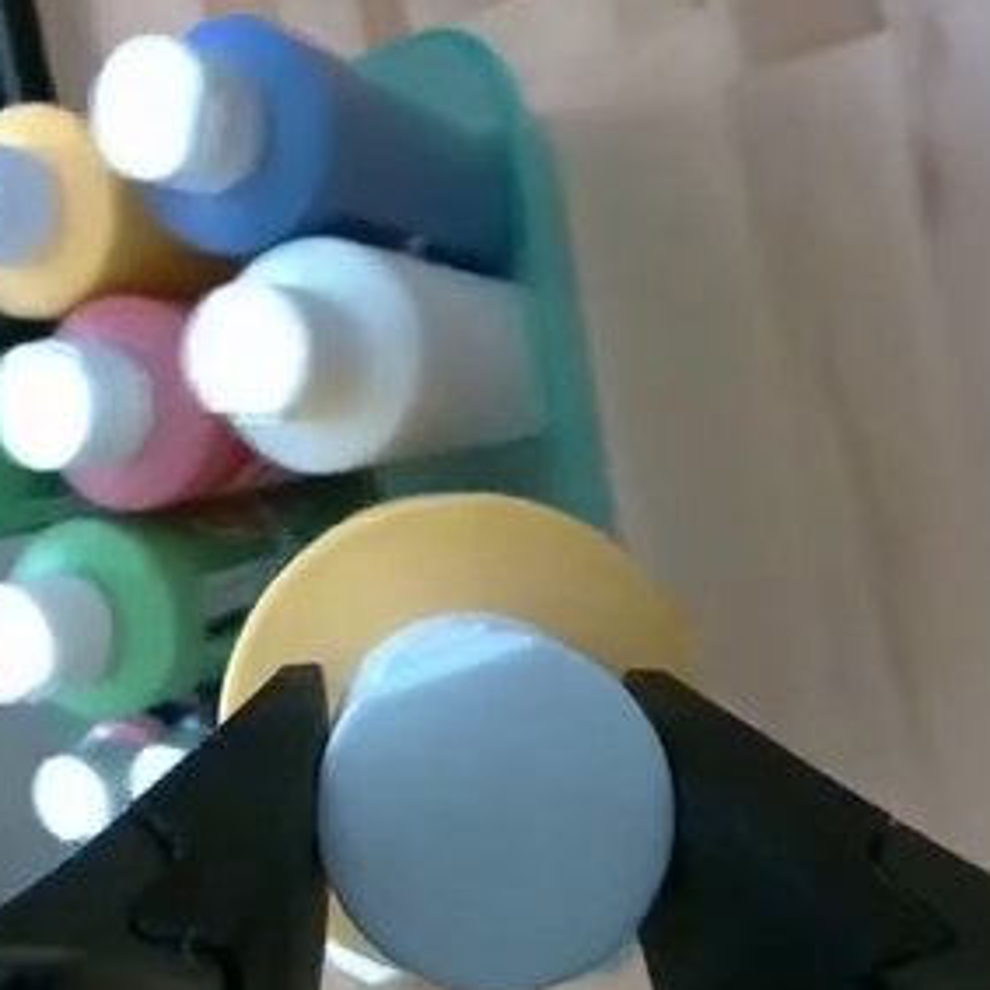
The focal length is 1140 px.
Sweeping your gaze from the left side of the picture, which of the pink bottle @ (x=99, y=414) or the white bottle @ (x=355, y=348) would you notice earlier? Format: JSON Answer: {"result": "the pink bottle"}
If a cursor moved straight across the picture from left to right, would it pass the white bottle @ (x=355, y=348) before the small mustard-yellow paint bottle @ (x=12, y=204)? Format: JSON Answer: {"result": "no"}
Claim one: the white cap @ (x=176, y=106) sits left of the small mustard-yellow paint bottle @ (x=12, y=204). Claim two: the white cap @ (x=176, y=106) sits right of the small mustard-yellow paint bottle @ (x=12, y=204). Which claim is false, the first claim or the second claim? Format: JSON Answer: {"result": "the first claim"}
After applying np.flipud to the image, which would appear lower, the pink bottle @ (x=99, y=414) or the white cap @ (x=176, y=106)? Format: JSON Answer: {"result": "the white cap"}
